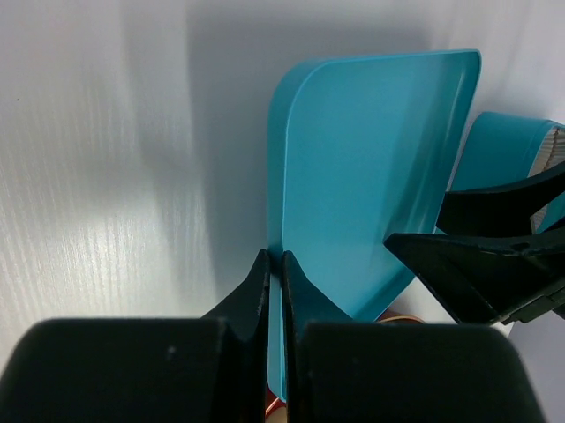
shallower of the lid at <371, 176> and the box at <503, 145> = The lid.
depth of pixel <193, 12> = 6 inches.
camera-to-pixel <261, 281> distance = 4 inches.
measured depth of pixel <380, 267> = 10 inches.
